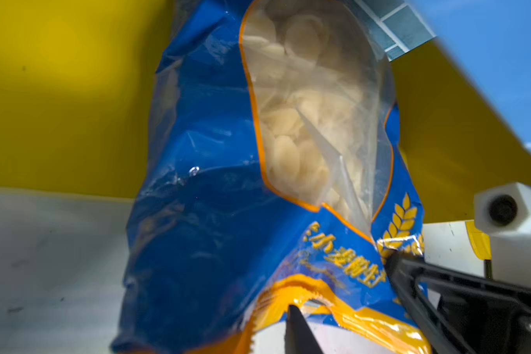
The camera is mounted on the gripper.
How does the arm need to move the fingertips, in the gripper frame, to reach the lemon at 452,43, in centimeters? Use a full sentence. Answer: No lemon in view, so I can't say.
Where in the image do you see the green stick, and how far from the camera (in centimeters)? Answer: I can't tell, because I don't see any green stick.
